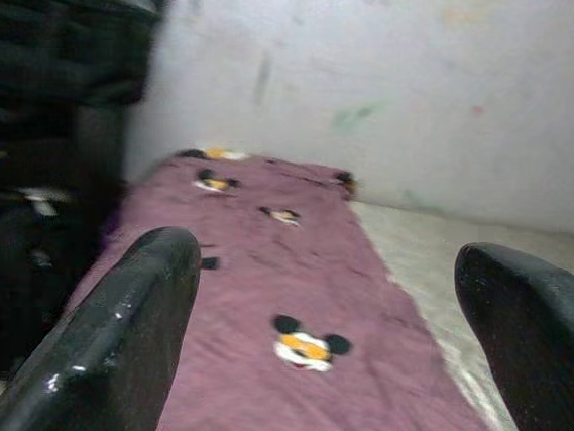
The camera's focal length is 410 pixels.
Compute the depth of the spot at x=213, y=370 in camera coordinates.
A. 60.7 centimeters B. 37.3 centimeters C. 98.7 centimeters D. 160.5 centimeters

A

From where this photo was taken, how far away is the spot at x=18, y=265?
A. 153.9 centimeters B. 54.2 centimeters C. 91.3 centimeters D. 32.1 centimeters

C

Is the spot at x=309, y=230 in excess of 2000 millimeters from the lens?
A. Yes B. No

B

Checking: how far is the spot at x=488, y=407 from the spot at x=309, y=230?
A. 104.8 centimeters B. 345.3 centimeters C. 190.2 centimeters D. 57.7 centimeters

D

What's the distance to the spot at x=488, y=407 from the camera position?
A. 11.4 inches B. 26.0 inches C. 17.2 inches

B

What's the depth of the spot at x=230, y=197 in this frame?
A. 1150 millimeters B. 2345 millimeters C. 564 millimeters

A

